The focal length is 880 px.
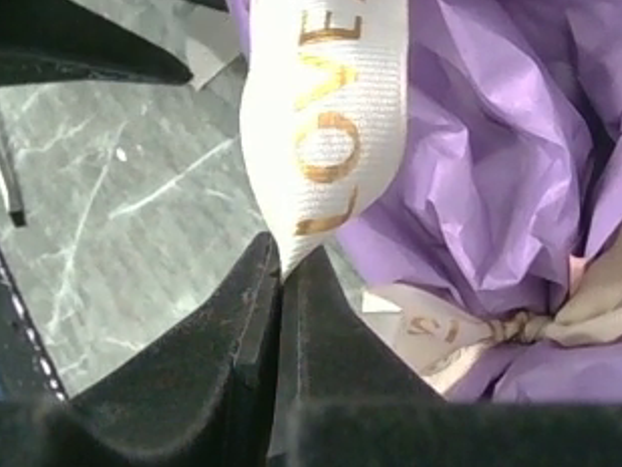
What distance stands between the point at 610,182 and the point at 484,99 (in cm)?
3.3

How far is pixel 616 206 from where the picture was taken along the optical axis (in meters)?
0.19

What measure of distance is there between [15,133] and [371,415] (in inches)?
18.97

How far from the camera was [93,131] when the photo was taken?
0.42 metres

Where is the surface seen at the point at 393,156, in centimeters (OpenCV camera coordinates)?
(1.2, -1.1, 12.4)

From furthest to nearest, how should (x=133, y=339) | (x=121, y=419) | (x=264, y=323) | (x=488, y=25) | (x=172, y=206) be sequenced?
(x=133, y=339)
(x=172, y=206)
(x=488, y=25)
(x=264, y=323)
(x=121, y=419)

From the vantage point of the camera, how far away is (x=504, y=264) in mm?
194

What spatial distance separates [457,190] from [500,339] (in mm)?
42

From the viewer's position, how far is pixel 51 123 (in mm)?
452

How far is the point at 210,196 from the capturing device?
1.198ft

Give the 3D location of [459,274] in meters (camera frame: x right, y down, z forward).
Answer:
(0.034, 0.009, 0.203)

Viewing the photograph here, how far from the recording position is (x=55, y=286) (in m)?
0.47

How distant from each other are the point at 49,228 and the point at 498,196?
32.6 centimetres

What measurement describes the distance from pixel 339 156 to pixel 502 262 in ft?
0.28

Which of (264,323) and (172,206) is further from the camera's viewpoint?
(172,206)

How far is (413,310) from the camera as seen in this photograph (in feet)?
0.68

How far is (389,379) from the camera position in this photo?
0.09 m

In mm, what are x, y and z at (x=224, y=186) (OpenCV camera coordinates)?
(-35, -20, 358)

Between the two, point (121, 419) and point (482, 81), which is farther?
point (482, 81)

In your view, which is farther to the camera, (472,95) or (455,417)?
(472,95)

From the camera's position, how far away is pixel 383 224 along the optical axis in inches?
7.89

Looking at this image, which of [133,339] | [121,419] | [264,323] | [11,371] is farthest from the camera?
[11,371]
